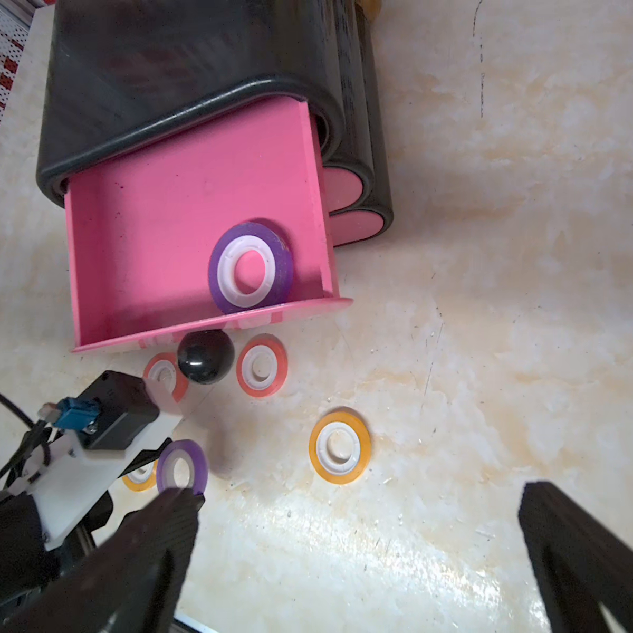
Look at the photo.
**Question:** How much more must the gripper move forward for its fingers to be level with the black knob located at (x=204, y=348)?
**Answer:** ~10.7 cm

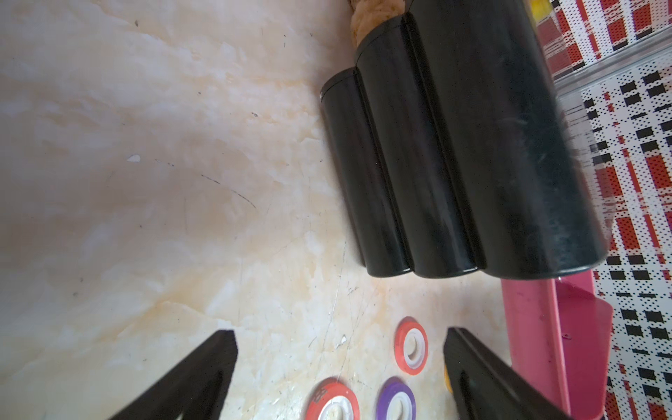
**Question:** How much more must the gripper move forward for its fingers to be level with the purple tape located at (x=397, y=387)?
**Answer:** ~8.2 cm

